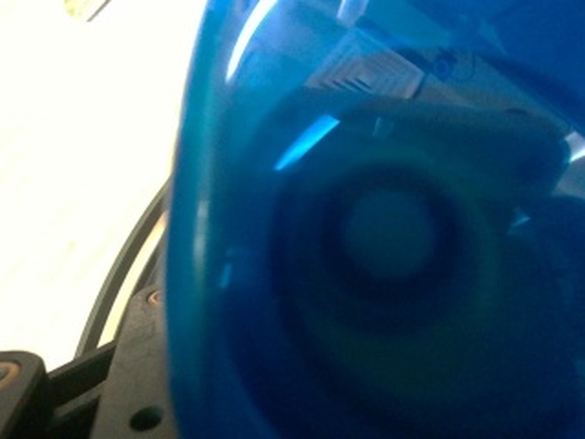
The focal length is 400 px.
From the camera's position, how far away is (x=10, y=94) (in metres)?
0.25

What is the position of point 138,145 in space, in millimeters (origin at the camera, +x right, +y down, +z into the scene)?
(-92, -44, 237)

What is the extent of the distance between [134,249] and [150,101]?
0.354 feet

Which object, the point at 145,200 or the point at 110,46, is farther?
the point at 110,46

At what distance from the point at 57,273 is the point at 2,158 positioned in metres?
0.09

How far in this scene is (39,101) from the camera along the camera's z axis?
25.0cm

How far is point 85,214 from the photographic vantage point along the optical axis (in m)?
0.23

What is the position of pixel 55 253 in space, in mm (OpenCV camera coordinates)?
(-132, 19, 221)

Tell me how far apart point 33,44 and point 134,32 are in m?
0.07

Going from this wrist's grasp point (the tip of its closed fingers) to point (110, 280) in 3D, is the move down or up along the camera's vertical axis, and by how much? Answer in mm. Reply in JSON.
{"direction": "down", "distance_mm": 19}

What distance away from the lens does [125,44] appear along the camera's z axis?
0.26m

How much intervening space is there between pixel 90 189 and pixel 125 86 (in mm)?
69

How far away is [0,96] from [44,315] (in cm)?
14.7

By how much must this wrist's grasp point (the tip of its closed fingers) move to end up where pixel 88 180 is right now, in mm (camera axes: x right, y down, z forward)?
(-130, -31, 119)

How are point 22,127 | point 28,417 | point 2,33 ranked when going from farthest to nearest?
point 2,33 > point 22,127 > point 28,417

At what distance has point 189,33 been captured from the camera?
0.26 meters

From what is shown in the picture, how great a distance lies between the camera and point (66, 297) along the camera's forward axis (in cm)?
21.4

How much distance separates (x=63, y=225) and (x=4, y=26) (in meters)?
0.16

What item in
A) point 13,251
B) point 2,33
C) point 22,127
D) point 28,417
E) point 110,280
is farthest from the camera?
point 2,33

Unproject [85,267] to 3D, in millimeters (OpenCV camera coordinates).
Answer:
(-114, 27, 218)

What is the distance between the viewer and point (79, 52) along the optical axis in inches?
10.18

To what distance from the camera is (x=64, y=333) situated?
20.9 cm

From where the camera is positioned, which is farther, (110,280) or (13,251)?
(13,251)

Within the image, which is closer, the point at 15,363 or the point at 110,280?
the point at 15,363

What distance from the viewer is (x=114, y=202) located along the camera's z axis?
0.747ft

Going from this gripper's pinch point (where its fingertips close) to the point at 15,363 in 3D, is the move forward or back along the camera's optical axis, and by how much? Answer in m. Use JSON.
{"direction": "back", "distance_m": 0.055}

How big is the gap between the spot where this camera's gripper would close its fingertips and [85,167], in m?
0.18
